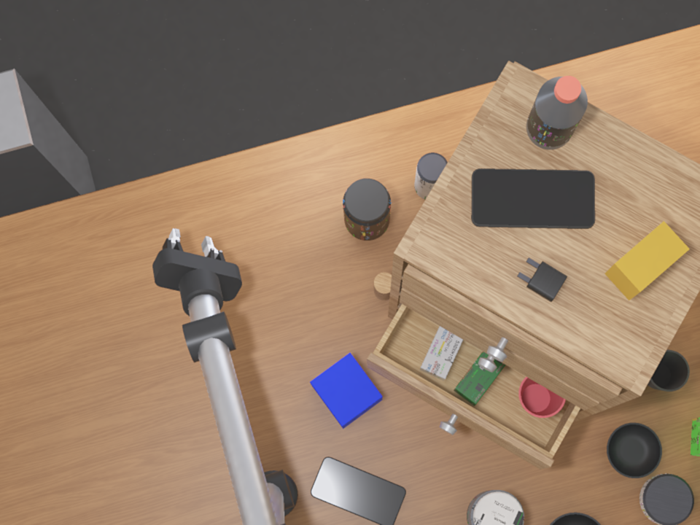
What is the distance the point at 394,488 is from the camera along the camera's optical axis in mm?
2244

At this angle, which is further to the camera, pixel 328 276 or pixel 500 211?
pixel 328 276

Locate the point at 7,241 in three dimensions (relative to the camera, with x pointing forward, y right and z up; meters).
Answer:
(2.337, -0.599, 0.036)

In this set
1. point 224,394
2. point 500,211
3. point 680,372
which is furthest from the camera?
point 680,372

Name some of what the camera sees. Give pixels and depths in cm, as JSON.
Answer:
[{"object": "can", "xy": [428, 173], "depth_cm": 220.9}, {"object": "phone", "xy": [358, 491], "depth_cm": 224.4}]

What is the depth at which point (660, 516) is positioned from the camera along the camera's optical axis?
7.227ft

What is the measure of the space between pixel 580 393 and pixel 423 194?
1.909 ft

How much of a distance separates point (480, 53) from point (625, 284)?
5.653 feet

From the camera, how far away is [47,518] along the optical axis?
7.390 ft

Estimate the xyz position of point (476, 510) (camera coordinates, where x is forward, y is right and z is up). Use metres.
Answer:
(2.128, 0.201, -0.395)

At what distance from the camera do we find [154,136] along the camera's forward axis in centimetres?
326.7

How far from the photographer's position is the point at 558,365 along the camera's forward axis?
68.09 inches

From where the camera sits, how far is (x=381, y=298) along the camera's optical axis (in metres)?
2.291

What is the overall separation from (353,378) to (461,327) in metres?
0.375

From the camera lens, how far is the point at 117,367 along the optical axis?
2295 mm

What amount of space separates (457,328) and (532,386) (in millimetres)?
259

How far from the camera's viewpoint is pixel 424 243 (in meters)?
1.713

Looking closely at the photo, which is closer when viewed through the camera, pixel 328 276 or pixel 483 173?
pixel 483 173
